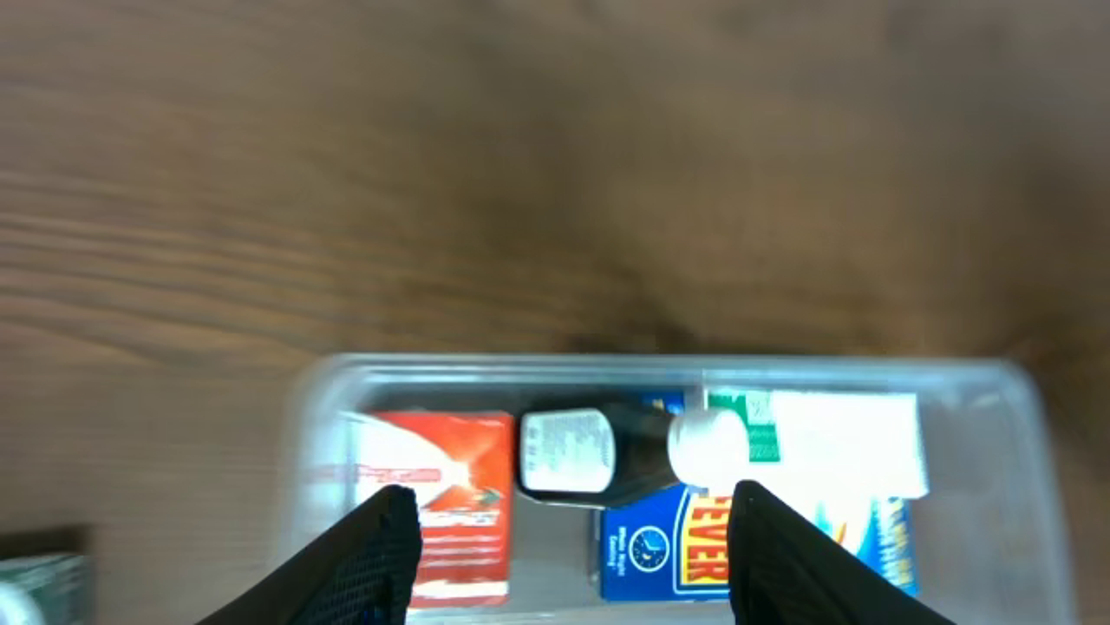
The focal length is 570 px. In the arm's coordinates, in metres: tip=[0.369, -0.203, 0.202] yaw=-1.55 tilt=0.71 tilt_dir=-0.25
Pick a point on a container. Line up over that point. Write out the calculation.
Container: pixel (989, 528)
Spot straight below the gripper: (468, 466)
Offset right in the image: about 0.328 m
Offset up in the image: about -0.039 m
Image right, in the arm's axes = (cos(yaw), sin(yaw)) = (cos(-1.55), sin(-1.55)) = (0.021, -1.000)
Image up, in the arm's axes = (-sin(yaw), cos(yaw)) = (1.000, 0.021)
Move = offset right * image right + offset up * image up = 0.328 * (0.021, -1.000) + (-0.039) * (1.000, 0.021) = (-0.032, -0.329) m
Target = tip + move = (0.369, -0.203) + (-0.032, -0.329) = (0.337, -0.532) m
Distance to move = sqrt((-0.032)^2 + (-0.329)^2) = 0.331 m
Lined up before the move (within 0.02 m)? 0.331 >= 0.02, so no
